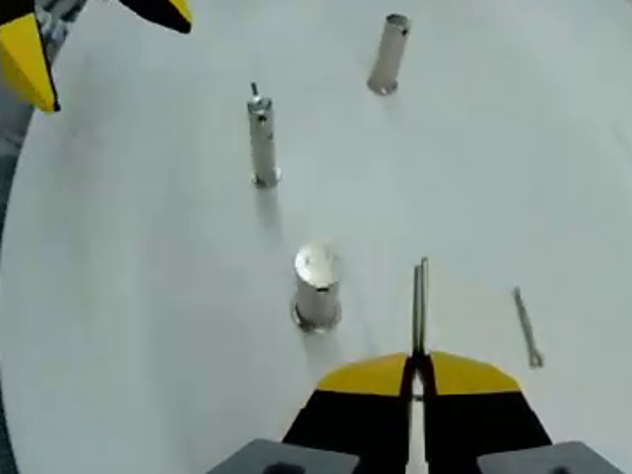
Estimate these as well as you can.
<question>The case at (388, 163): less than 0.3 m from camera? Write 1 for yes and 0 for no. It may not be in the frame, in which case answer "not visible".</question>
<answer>not visible</answer>
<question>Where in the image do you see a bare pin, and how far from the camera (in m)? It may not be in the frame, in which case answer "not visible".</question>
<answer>(316, 285), 0.141 m</answer>
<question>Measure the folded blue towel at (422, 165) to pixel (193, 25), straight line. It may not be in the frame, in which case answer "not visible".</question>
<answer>not visible</answer>
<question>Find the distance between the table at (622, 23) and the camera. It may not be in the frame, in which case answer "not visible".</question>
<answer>0.454 m</answer>
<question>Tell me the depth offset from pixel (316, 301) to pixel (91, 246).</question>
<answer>0.052 m</answer>
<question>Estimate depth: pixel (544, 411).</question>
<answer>0.170 m</answer>
